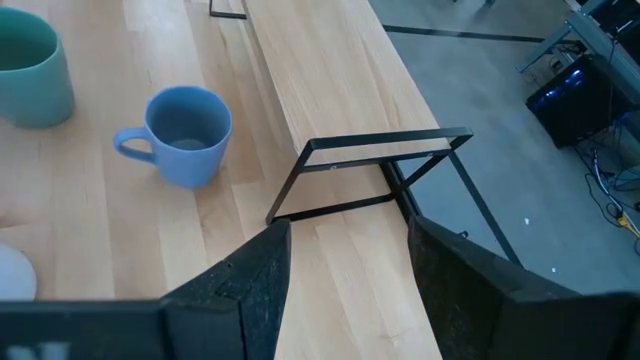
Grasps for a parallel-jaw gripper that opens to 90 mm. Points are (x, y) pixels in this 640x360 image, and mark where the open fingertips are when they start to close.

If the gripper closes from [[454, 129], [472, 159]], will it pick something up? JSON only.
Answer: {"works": false, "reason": "off_balance"}

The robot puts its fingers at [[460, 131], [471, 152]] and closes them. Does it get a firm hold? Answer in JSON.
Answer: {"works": false, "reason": "slips"}

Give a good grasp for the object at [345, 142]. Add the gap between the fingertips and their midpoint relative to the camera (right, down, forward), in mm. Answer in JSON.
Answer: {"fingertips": [[377, 128], [408, 169]], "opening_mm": 54, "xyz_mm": [77, -33, 340]}

